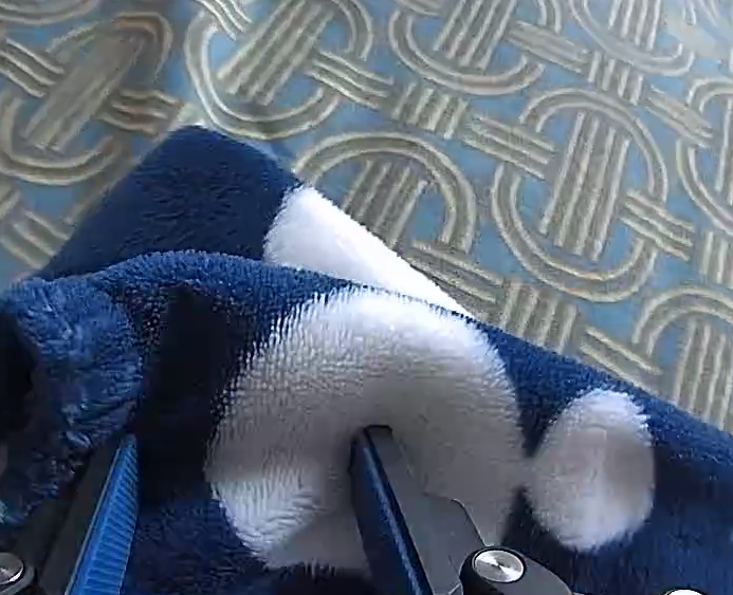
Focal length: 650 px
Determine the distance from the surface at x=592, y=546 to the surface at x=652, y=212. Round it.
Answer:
about 6 in
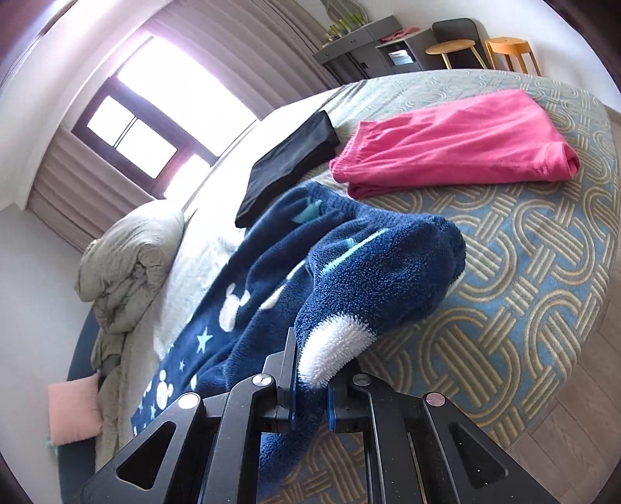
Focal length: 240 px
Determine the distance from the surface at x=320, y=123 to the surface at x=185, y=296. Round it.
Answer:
about 23 in
